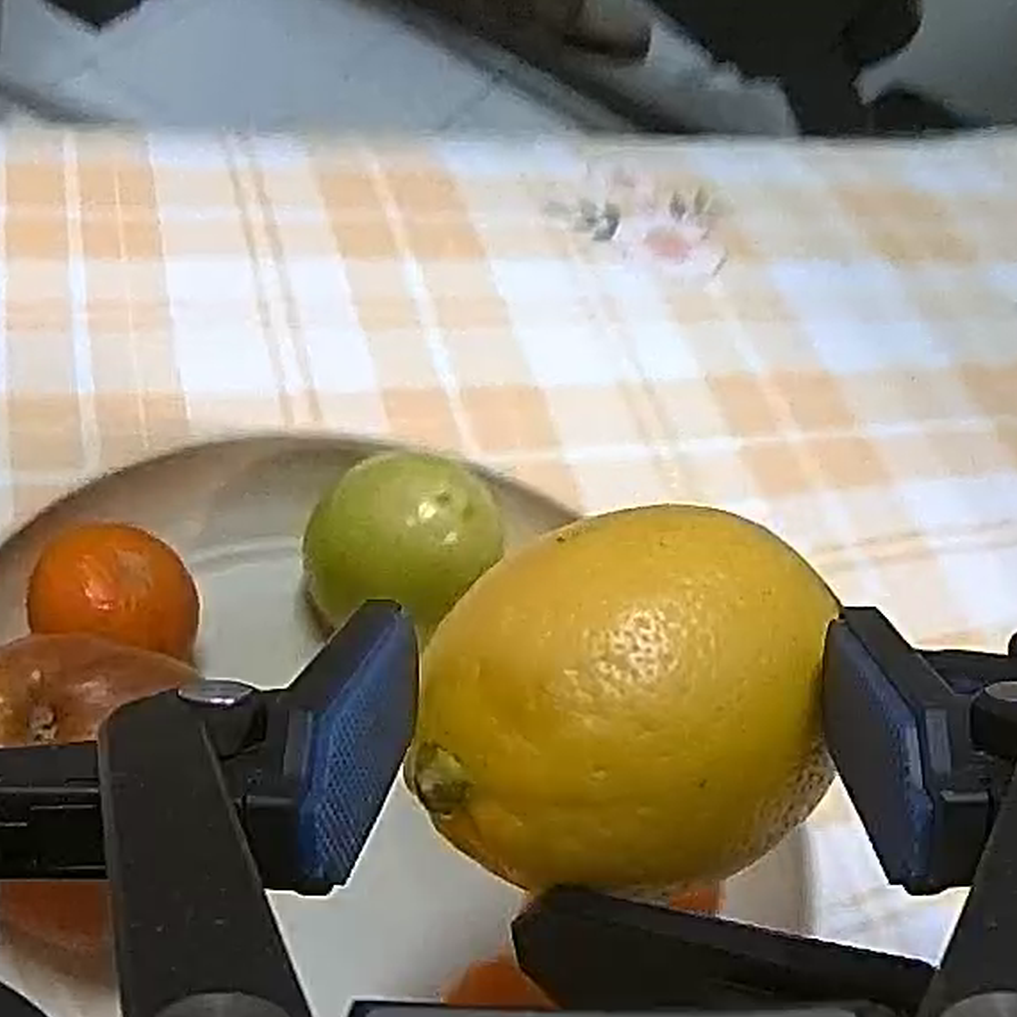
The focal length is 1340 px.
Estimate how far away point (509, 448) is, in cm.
37.6
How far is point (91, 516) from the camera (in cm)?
28.6
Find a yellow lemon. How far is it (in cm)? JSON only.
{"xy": [616, 727], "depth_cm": 14.1}
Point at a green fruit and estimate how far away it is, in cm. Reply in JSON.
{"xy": [407, 525], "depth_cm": 28.7}
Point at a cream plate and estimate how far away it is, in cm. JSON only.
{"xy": [418, 910], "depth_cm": 26.3}
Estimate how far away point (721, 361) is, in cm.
43.2
